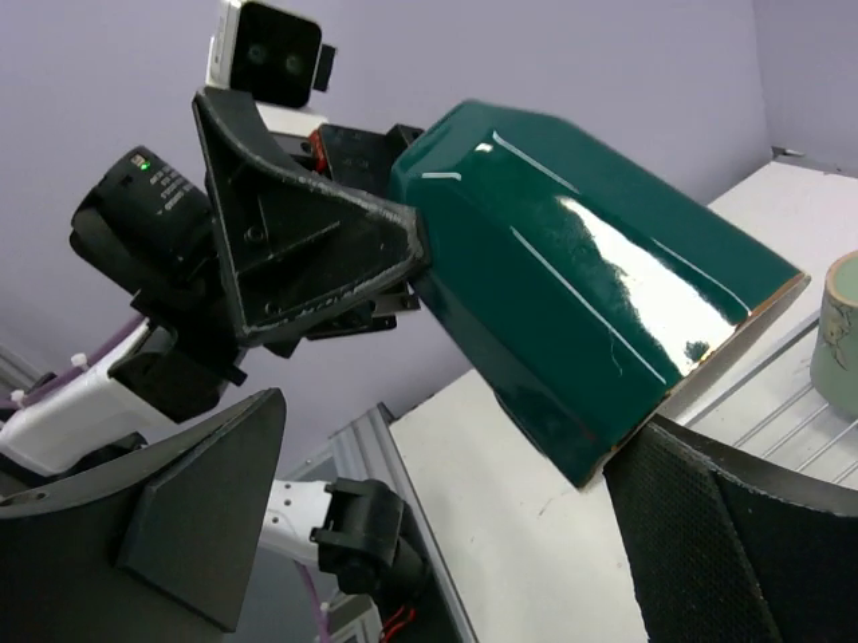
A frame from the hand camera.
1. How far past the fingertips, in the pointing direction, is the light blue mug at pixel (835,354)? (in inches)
6.7 in
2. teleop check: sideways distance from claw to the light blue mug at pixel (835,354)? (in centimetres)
31.9 cm to the right
